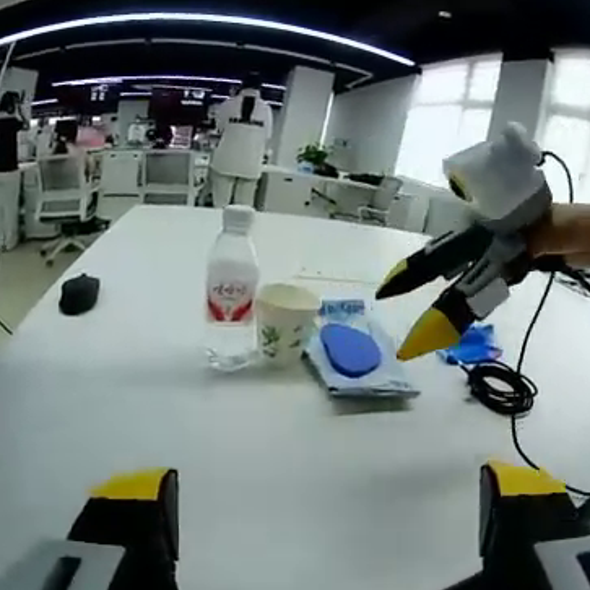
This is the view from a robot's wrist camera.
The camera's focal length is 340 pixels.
Query: Does the cup at (x=288, y=308) stay within the width that fits between gripper fingers opened to 10 cm?
A: Yes B: No
Result: A: Yes
Query: Is the bottle at (x=233, y=273) wider than what fits between fingers that open to 6.3 cm?
A: Yes B: No
Result: B: No
Query: If the bottle at (x=233, y=273) were picked up and set down at the mouse at (x=78, y=298), which way would it have moved across the image: left or right?
A: left B: right
Result: A: left
Query: in this photo, which way does the cup at (x=288, y=308) have to slide to end up at the mouse at (x=78, y=298): right or left?
A: right B: left
Result: B: left
